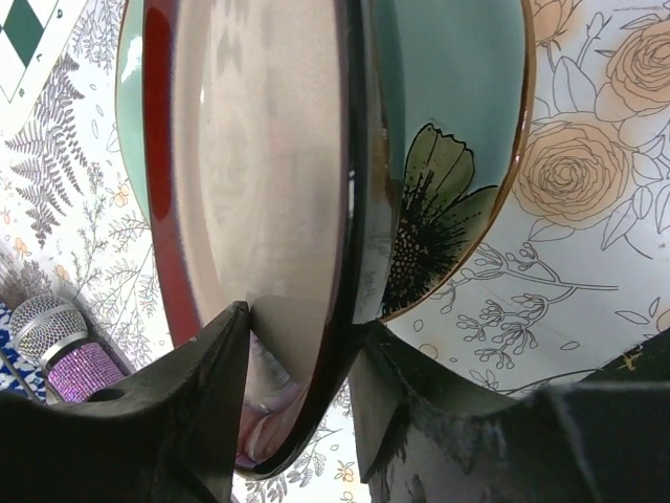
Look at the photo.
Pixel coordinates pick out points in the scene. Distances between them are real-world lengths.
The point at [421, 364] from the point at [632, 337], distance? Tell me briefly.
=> 127 mm or so.
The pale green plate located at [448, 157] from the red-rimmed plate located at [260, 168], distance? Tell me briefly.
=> 63 mm or so.
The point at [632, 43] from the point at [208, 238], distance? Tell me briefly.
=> 164 mm or so.
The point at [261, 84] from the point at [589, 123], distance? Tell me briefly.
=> 118 mm or so.
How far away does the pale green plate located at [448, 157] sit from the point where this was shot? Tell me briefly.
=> About 155 mm.
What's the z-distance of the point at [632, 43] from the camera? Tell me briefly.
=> 157 mm from the camera.
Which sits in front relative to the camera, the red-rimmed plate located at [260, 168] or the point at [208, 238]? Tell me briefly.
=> Going with the red-rimmed plate located at [260, 168].
